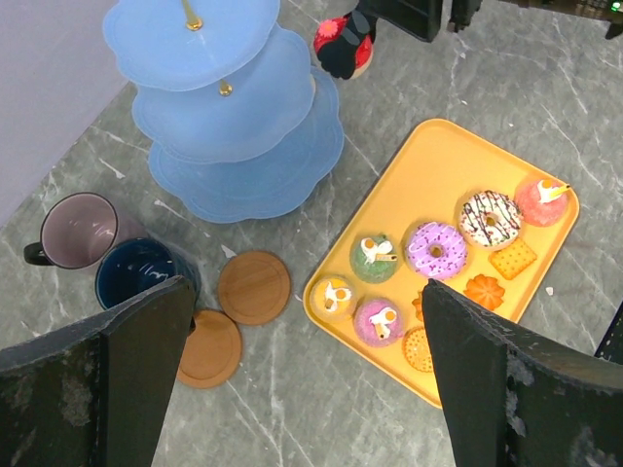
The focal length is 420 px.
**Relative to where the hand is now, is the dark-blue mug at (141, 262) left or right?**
left

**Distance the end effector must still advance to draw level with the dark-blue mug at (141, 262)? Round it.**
~20 centimetres

